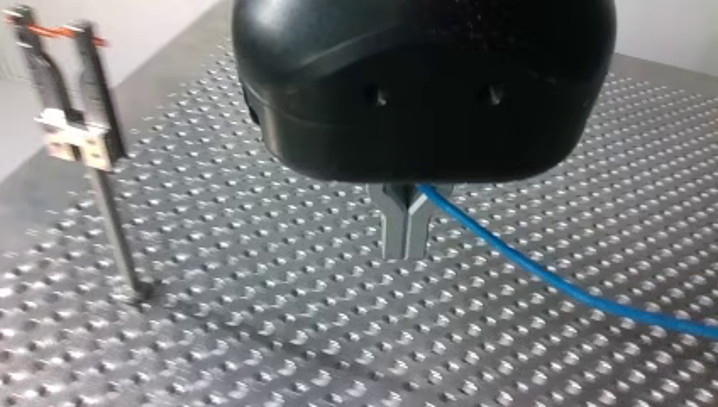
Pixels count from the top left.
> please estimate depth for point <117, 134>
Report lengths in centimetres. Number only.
22.5
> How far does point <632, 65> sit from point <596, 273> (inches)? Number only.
15.0
